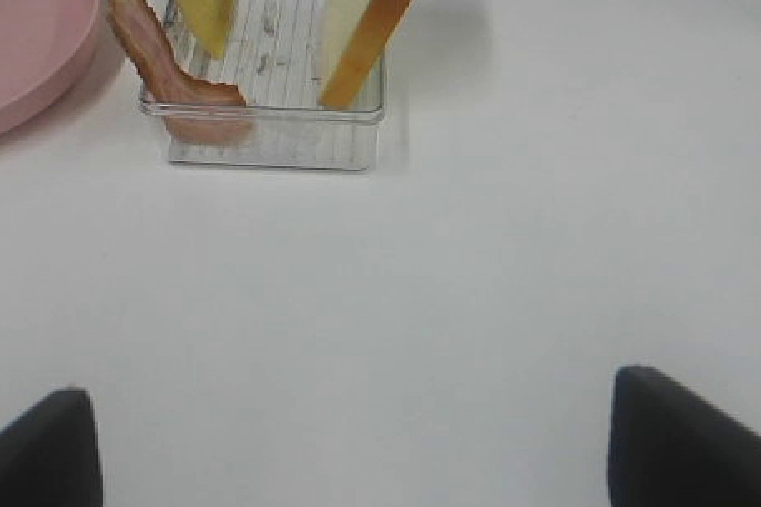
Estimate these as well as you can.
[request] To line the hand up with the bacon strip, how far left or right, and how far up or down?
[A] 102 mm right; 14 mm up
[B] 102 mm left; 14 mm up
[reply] B
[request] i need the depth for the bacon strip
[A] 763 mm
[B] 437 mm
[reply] B
